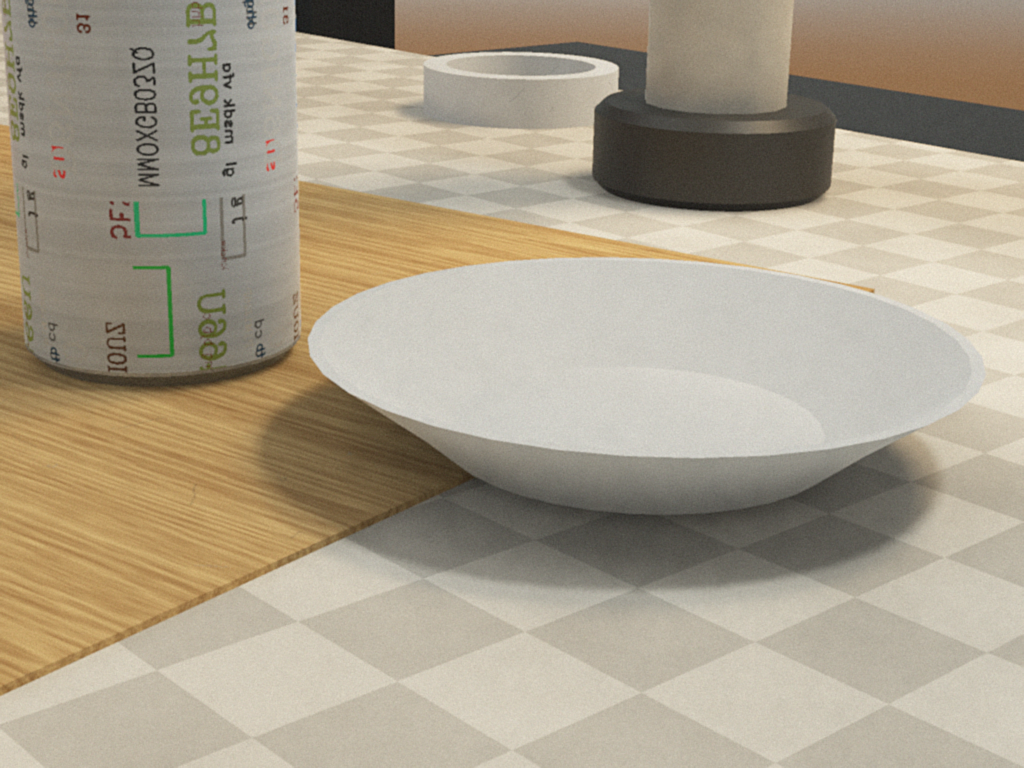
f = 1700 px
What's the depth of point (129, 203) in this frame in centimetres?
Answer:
approx. 41.6 cm
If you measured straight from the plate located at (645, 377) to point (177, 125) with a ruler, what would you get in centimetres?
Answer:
approx. 13.4 cm
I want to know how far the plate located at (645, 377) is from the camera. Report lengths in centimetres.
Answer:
approx. 43.9 cm
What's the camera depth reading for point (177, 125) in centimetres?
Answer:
approx. 41.3 cm
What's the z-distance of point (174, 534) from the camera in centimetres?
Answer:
approx. 34.7 cm
